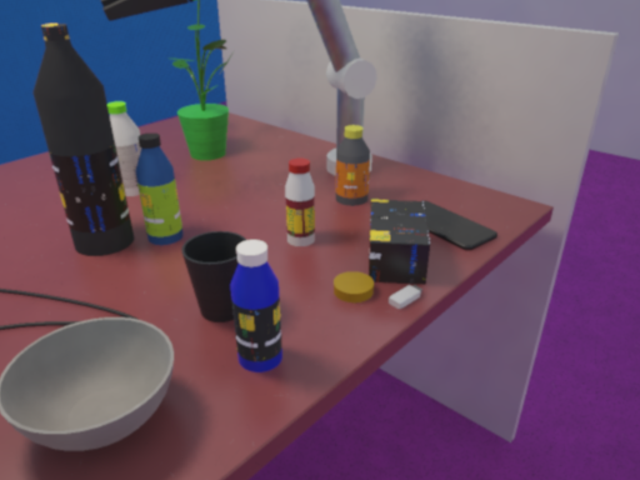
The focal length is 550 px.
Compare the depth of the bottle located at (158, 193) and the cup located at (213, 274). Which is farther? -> the bottle
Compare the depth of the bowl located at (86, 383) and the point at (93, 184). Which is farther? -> the point at (93, 184)
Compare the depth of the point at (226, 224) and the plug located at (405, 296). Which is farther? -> the point at (226, 224)
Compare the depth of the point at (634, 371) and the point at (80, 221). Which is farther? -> the point at (634, 371)
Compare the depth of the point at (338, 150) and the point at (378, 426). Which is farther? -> the point at (378, 426)
